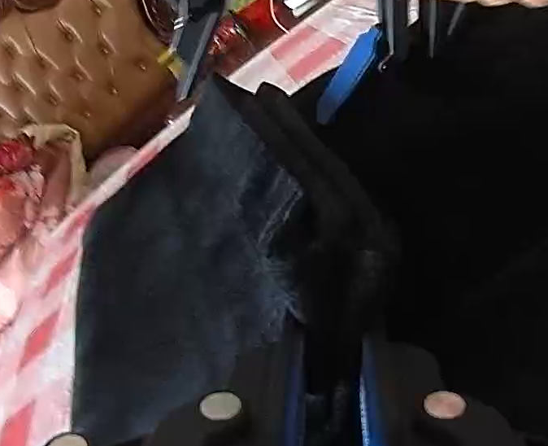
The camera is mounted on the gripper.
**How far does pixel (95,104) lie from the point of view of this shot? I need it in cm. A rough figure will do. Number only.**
161

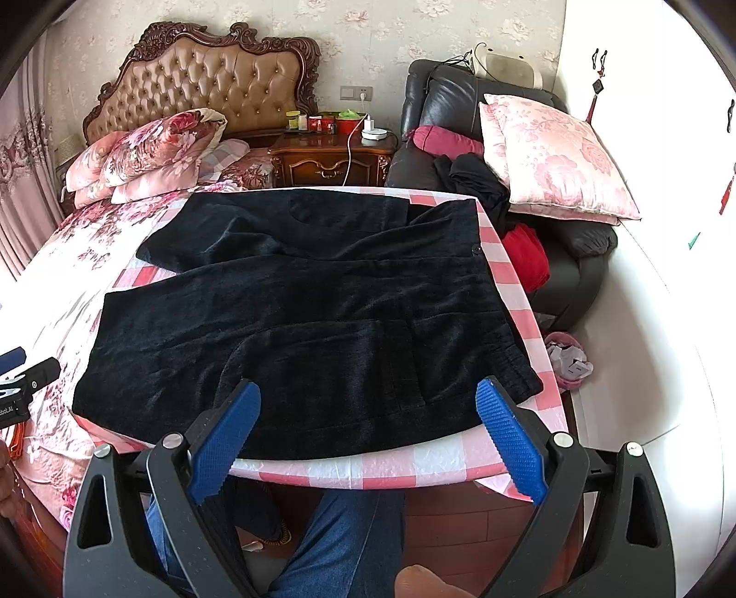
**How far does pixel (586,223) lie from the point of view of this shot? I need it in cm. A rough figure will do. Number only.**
76

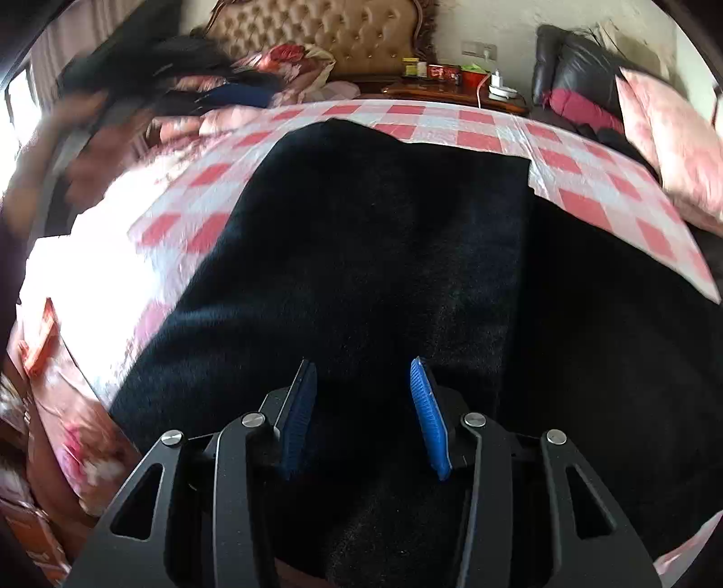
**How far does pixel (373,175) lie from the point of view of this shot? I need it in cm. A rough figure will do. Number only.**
18

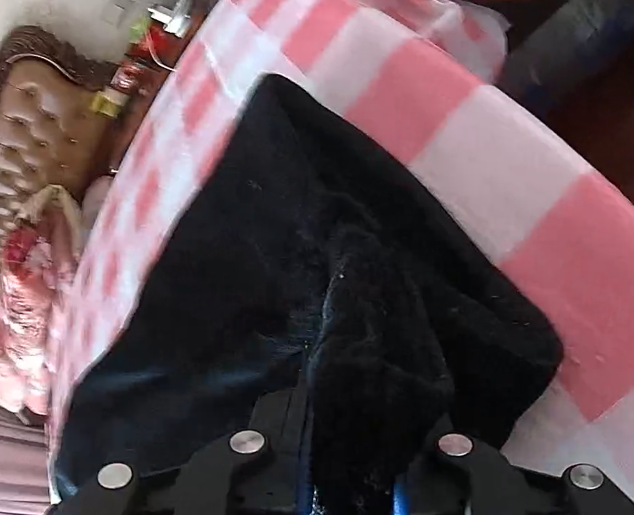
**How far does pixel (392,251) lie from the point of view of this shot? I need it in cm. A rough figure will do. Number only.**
14

